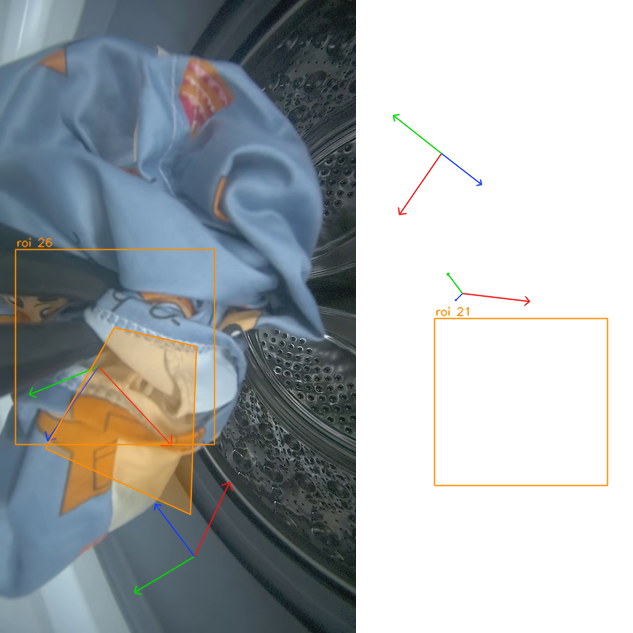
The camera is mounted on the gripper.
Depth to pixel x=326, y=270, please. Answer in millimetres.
Its depth is about 373 millimetres.
